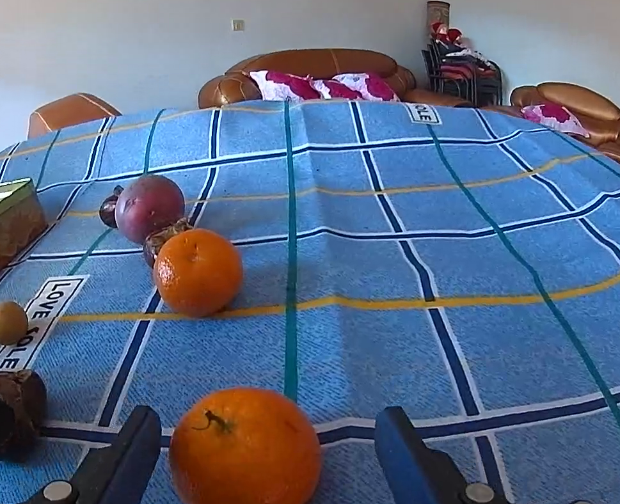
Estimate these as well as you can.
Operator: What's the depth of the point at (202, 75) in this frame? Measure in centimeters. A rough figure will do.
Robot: 258 cm
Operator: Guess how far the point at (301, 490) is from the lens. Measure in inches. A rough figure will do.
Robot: 4 in
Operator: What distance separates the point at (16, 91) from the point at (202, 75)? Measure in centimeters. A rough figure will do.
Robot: 130 cm
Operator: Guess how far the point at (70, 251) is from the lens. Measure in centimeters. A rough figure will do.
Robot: 27 cm
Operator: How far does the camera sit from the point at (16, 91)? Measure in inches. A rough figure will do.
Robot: 70 in
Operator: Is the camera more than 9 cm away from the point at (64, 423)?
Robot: yes
